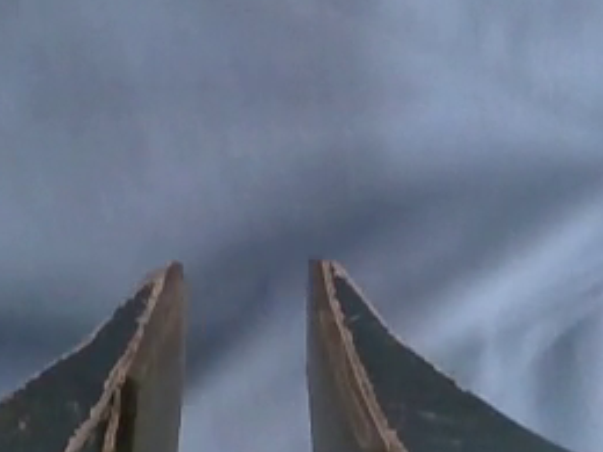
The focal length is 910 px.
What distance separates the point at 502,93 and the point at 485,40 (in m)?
0.014

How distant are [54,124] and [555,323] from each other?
138mm

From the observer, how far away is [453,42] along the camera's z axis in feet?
0.702

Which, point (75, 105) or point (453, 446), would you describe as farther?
point (75, 105)

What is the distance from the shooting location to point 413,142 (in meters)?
0.219

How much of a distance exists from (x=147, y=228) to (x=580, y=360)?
0.122 m

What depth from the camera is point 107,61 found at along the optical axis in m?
0.196

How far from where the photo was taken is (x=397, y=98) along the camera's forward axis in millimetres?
215

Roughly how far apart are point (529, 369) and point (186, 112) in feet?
0.380

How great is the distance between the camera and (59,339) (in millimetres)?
213

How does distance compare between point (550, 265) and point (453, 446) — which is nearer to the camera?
point (453, 446)

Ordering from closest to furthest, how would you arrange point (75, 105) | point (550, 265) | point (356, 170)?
1. point (75, 105)
2. point (356, 170)
3. point (550, 265)

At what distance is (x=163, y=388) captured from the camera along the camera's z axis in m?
0.117

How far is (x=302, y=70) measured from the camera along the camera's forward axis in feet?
0.678

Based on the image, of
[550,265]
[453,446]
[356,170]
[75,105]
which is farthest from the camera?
[550,265]

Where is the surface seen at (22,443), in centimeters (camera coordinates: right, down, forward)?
(-2.4, 1.9, 7.8)

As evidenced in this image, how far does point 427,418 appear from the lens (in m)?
0.088

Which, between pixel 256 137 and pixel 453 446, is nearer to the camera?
pixel 453 446

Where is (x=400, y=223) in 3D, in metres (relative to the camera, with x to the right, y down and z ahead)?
(0.024, -0.001, 0.225)

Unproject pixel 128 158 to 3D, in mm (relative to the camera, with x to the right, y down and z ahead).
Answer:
(-39, -15, 204)

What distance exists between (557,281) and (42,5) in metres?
0.146

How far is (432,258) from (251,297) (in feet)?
0.153

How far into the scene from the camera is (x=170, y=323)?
0.413 ft
